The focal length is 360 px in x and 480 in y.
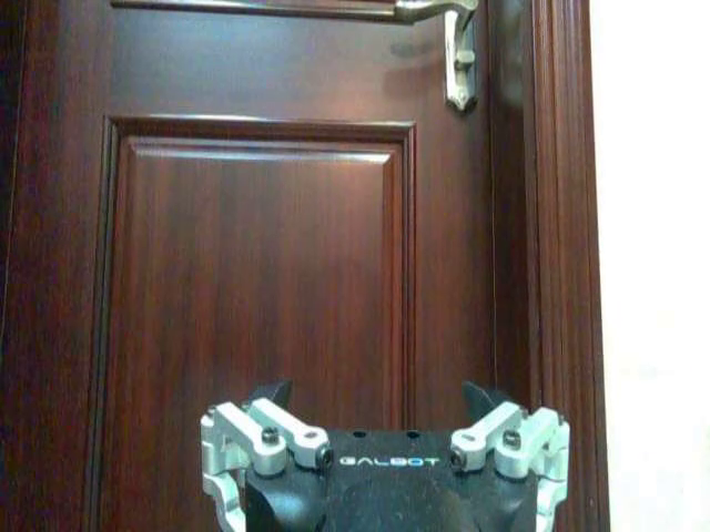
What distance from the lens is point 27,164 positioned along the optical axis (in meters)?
0.492

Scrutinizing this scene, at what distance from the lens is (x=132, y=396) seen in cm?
47.8

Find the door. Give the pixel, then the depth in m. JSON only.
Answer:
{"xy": [256, 276], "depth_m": 0.501}

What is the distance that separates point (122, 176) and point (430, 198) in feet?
1.425

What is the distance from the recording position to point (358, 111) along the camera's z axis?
0.525 m

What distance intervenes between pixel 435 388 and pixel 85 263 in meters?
0.493

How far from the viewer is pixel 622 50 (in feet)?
1.476

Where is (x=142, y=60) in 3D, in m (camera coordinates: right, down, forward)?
(-0.308, -0.222, 0.512)

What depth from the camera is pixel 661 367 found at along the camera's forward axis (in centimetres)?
42.2

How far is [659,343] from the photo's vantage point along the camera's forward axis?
425 mm

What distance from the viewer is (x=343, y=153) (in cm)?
52.4

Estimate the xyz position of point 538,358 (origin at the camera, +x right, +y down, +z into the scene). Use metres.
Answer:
(0.210, 0.079, 0.419)

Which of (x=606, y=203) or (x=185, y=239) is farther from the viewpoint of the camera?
(x=185, y=239)

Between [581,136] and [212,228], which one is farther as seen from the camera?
[212,228]

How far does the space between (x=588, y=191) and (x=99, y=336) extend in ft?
2.070

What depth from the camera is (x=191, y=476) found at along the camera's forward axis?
47.4 cm

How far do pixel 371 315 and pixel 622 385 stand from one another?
31.1 cm
